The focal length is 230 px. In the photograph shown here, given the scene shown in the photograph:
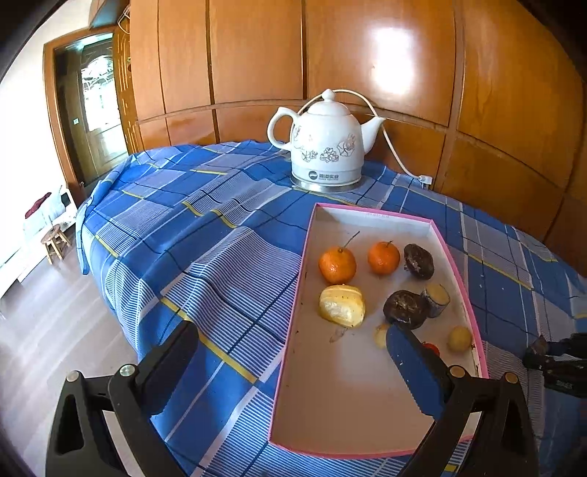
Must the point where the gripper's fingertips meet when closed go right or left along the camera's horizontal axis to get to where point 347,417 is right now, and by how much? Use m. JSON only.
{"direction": "right", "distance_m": 0.045}

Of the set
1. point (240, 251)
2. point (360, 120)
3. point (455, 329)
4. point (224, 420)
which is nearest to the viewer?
point (224, 420)

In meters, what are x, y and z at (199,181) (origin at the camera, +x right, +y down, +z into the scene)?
(-0.223, -0.180, 0.493)

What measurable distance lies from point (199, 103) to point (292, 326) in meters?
0.904

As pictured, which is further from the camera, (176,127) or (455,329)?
(176,127)

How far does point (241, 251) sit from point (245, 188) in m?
0.199

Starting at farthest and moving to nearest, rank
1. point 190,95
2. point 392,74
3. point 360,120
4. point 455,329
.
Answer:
point 190,95 → point 360,120 → point 392,74 → point 455,329

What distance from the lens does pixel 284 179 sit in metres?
0.470

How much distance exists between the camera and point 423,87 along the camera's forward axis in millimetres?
336

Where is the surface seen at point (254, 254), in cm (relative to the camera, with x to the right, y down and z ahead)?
(-4.8, -0.2, 28.8)

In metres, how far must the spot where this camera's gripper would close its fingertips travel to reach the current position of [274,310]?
0.101

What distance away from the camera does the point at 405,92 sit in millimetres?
368

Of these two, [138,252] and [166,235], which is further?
[166,235]

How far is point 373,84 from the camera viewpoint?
39.7 centimetres

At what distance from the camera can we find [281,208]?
0.372 meters

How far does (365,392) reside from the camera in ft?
0.521

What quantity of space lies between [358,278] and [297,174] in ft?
0.894

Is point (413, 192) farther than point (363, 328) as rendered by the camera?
Yes

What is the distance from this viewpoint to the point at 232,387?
0.173 m

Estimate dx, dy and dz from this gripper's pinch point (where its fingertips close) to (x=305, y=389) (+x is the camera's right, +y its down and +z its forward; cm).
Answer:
(1.2, 7.6, 3.3)

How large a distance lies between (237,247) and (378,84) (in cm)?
49.3

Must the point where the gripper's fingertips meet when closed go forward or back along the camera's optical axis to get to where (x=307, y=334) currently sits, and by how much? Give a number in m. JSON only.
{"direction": "forward", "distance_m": 0.072}

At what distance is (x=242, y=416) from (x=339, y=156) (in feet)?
1.332

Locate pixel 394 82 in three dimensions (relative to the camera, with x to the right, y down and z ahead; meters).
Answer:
(0.239, -0.402, 0.366)

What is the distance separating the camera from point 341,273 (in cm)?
23.0

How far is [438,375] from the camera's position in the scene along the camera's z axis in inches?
2.43

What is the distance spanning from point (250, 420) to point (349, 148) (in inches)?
16.61
